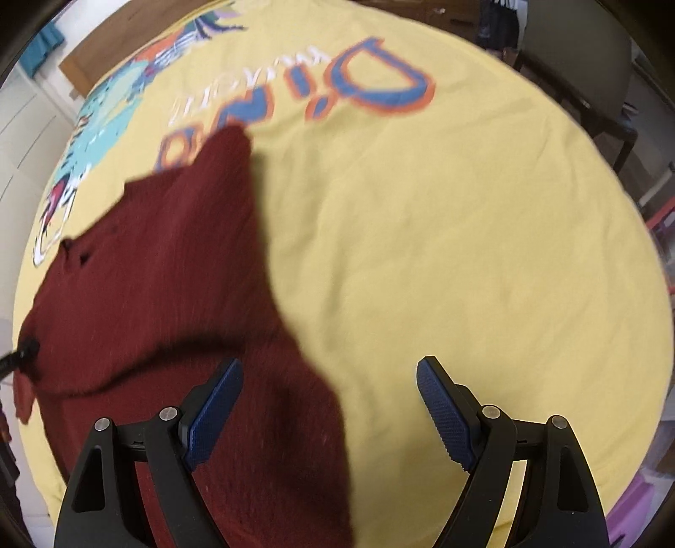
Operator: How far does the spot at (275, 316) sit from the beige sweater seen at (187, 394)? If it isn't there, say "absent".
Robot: absent
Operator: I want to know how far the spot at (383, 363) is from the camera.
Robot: 15.2cm
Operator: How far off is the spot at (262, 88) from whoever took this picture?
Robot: 26.4cm
